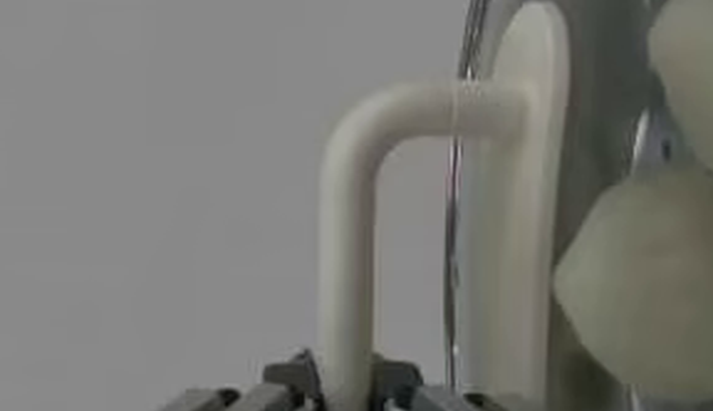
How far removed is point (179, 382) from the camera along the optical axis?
0.541 m

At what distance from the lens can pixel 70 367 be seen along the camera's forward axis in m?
0.530

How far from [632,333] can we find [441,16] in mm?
301

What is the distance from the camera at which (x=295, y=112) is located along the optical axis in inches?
20.09

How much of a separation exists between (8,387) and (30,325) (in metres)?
0.046

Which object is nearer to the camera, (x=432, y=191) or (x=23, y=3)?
(x=23, y=3)

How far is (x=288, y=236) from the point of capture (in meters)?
0.528

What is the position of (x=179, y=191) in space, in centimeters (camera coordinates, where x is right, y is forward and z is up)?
(-11.3, 51.3, 0.9)

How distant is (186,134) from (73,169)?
7.5 centimetres

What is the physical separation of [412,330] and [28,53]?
0.303m

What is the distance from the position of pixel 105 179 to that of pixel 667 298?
0.364 metres

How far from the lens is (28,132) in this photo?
494 millimetres

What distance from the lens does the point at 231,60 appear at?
49.9 cm

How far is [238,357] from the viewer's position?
1.778ft

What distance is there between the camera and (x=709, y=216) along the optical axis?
9.73 inches

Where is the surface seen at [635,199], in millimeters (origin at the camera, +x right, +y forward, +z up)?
(85, 257, 2)

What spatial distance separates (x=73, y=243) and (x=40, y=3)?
0.151 meters

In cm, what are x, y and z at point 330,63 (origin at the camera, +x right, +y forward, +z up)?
(-1.7, 50.6, 8.9)

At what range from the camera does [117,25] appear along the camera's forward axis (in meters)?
0.486
